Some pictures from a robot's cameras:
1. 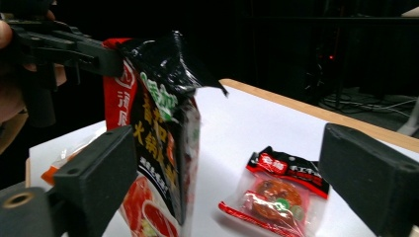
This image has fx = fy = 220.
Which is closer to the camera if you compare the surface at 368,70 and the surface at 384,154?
The surface at 384,154

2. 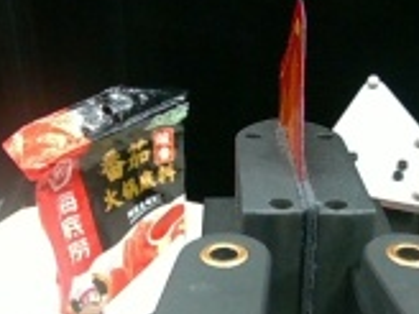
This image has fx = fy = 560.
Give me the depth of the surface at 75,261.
0.431 m

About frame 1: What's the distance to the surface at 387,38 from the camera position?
1.609 m

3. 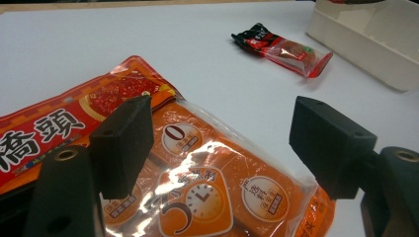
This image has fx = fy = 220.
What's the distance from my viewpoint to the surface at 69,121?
0.188 m

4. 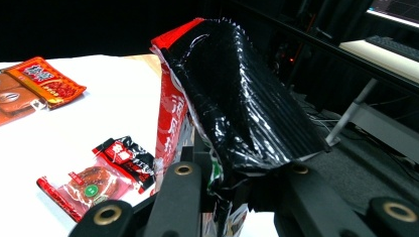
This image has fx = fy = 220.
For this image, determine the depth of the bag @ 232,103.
0.074 m

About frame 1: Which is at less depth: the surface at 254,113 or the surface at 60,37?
The surface at 60,37

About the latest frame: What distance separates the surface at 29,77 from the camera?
0.478 m

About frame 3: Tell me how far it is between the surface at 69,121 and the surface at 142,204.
0.108 m

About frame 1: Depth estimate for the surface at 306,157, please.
0.351 m

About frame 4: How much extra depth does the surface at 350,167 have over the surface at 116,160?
1.122 m

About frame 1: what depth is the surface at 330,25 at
1.005 m

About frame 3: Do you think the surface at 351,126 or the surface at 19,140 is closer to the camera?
The surface at 351,126

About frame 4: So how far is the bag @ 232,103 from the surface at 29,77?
0.579 m

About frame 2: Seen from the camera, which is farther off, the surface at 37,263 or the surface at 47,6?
The surface at 47,6

